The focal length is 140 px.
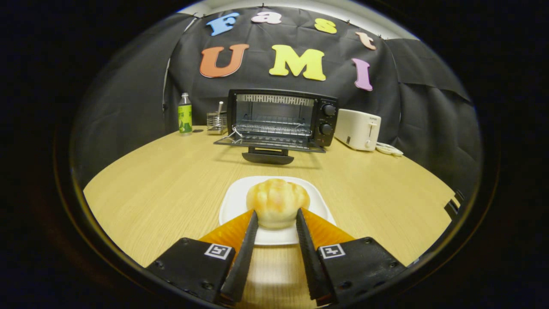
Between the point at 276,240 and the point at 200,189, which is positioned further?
the point at 200,189

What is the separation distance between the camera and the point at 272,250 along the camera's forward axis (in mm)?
115

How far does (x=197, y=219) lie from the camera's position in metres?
0.141

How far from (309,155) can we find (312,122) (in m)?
0.119

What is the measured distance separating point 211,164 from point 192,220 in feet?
0.578

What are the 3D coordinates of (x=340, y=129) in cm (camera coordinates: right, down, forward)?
(28.1, -14.2, 56.6)

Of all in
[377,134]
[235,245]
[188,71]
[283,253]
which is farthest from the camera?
[188,71]

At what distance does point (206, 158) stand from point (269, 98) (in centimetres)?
26.4

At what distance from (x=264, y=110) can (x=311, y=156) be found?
0.360 metres

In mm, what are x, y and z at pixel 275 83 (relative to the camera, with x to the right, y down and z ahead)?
(-16, -488, 688)

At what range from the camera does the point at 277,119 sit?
617 millimetres

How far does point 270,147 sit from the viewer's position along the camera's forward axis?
291mm

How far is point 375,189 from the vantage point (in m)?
0.242

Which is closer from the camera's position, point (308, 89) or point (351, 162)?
point (351, 162)

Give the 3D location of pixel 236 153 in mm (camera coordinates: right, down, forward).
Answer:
(-115, -11, 365)

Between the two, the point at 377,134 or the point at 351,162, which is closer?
the point at 351,162

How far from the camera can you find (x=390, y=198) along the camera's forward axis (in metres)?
0.208

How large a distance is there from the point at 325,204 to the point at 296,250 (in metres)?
0.094

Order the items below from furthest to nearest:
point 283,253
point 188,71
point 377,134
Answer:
point 188,71, point 377,134, point 283,253

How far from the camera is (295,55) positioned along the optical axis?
2.072ft

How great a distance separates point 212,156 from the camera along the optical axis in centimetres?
32.8

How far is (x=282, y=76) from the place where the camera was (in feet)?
2.224

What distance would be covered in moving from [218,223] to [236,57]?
3.046ft
